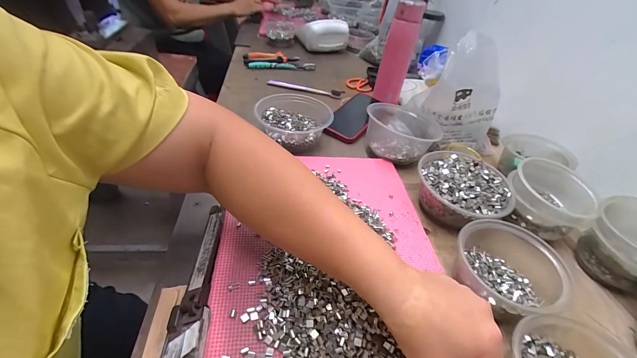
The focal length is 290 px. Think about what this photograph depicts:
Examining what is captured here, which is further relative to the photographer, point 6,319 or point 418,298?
point 418,298

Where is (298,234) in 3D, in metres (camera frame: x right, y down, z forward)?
(-0.017, 0.046, 0.242)

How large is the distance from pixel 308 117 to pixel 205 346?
0.406 m

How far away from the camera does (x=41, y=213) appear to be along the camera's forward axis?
6.62 inches

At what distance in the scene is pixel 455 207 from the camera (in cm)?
38.0

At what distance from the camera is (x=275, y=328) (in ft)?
0.902

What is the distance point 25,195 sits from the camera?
156 mm

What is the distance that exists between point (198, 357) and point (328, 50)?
900 millimetres

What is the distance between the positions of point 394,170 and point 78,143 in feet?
1.321

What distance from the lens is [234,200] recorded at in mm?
270

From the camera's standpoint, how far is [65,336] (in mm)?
182

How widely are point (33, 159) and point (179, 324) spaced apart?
0.182 metres

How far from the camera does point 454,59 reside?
44.5 cm

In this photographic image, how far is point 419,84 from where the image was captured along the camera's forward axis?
30.62 inches

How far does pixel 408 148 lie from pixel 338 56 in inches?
22.64

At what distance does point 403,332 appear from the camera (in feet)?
0.713

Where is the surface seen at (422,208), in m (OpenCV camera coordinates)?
(0.163, 0.046, 0.450)

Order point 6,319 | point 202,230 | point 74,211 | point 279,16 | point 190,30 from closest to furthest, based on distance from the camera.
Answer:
1. point 6,319
2. point 74,211
3. point 202,230
4. point 190,30
5. point 279,16

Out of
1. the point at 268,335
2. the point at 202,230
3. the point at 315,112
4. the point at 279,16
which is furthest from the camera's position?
the point at 279,16

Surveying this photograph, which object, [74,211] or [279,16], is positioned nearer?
[74,211]

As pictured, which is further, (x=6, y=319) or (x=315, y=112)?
(x=315, y=112)

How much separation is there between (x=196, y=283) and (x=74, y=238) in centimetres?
11.7

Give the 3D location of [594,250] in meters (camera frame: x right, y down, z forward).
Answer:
(0.359, 0.093, 0.373)
